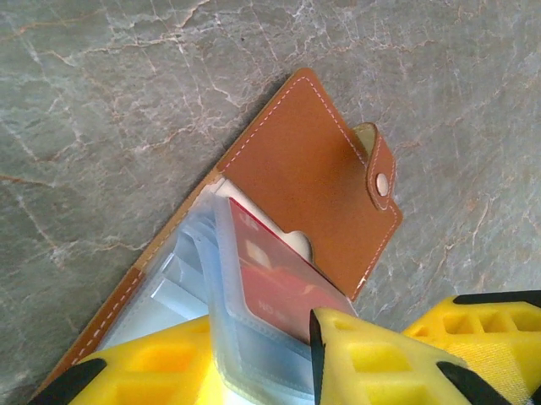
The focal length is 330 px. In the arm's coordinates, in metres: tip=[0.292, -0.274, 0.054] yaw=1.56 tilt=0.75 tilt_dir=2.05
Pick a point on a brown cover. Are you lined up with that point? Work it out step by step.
Brown cover: at (301, 164)
Going straight down, the gripper lands at: (270, 326)
Gap right in the image ≈ 0.045 m
Gap up in the image ≈ 0.044 m
Image right, in the arm's axes = (cos(yaw), sin(yaw)) = (cos(1.56), sin(1.56)) = (0.011, 1.000)
Image up, in the arm's axes = (-sin(yaw), cos(yaw)) = (-1.000, 0.011)
Move = gap right × image right + gap up × image up = 0.045 × (0.011, 1.000) + 0.044 × (-1.000, 0.011) = (-0.044, 0.045) m
New position = tip + move = (0.292, -0.274) + (-0.044, 0.045) = (0.248, -0.229) m
Distance to move = √((-0.044)² + 0.045²) = 0.063 m
Lined up (within 0.02 m)? 0.063 ≥ 0.02, so no
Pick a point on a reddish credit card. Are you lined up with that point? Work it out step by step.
Reddish credit card: at (282, 286)
Going straight down, the gripper lands at: (270, 326)
Gap right in the image ≈ 0.013 m
Gap up in the image ≈ 0.005 m
Image right, in the arm's axes = (cos(yaw), sin(yaw)) = (cos(1.56), sin(1.56)) = (0.011, 1.000)
Image up, in the arm's axes = (-sin(yaw), cos(yaw)) = (-1.000, 0.011)
Move = gap right × image right + gap up × image up = 0.013 × (0.011, 1.000) + 0.005 × (-1.000, 0.011) = (-0.005, 0.013) m
New position = tip + move = (0.292, -0.274) + (-0.005, 0.013) = (0.287, -0.261) m
Distance to move = √((-0.005)² + 0.013²) = 0.014 m
Lined up (within 0.02 m)? 0.014 < 0.02, so yes
